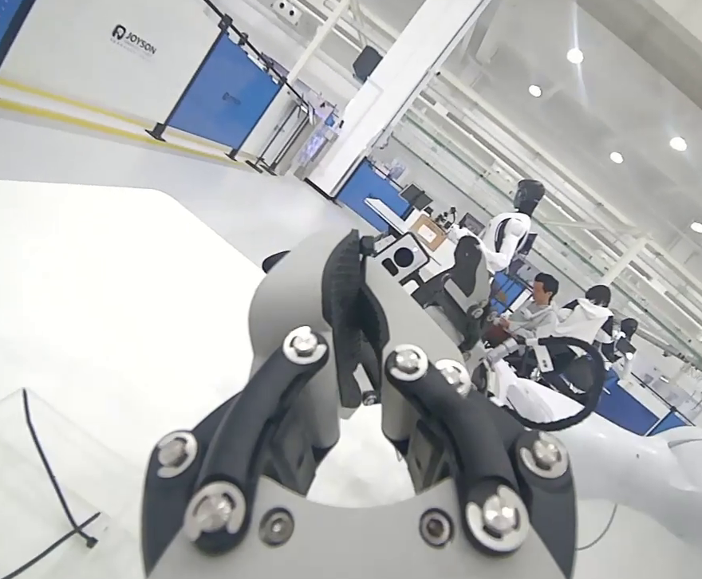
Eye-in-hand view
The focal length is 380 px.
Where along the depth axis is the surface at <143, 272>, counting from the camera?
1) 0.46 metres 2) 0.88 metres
1)
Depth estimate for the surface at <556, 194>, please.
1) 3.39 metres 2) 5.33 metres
2)
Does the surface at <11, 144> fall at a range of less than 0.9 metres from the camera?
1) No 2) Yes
1)
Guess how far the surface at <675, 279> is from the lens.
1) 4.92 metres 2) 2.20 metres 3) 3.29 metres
1)
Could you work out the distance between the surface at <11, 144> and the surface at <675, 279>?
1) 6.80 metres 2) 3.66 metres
1)
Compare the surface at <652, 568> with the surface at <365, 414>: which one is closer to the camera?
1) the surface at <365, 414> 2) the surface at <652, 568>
1)
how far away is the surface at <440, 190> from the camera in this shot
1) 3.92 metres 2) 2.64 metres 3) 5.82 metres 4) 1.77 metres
3)
